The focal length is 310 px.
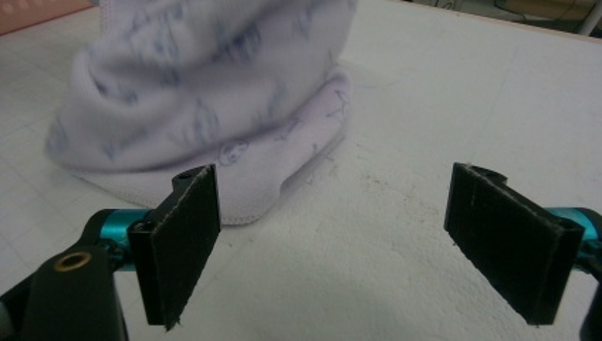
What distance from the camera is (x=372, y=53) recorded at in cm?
28.9

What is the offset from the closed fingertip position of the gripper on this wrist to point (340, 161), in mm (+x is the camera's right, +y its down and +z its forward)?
(15, -12, 78)

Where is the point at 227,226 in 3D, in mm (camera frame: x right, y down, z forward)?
(-37, 29, 159)

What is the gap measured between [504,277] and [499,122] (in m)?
0.174

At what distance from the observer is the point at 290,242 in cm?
15.2

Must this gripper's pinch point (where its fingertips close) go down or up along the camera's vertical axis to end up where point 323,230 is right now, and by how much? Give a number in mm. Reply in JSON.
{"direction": "down", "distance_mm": 24}

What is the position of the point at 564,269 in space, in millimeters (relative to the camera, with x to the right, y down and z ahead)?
(55, 21, 64)

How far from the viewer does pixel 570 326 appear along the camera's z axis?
0.406 feet

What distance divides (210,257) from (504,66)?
0.937 feet

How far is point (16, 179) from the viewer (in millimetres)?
183

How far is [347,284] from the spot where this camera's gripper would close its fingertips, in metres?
0.052

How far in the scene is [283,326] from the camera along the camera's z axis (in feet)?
0.411

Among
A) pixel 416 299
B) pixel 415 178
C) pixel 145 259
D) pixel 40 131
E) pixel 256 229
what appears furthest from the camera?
pixel 40 131

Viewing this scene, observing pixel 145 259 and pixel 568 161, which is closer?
pixel 145 259

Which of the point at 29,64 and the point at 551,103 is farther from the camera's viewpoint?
the point at 29,64

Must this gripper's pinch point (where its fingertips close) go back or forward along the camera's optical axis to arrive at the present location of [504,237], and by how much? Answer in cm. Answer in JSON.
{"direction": "back", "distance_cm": 3.7}

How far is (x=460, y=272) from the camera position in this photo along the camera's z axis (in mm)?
140

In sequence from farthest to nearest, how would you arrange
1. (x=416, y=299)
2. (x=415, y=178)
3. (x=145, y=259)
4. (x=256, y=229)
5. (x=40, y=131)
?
(x=40, y=131) > (x=415, y=178) > (x=256, y=229) > (x=416, y=299) > (x=145, y=259)

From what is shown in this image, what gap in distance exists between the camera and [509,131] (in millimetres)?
207

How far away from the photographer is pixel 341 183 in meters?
0.178

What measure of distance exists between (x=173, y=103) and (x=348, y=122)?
0.372 ft

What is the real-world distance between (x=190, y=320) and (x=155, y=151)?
9.8 cm

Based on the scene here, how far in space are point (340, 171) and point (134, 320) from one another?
125mm

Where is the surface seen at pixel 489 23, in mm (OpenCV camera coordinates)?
(205, -160, 334)

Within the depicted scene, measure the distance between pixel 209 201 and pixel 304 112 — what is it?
12.9 cm

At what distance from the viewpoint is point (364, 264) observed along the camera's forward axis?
0.470ft

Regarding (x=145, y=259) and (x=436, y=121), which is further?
(x=436, y=121)
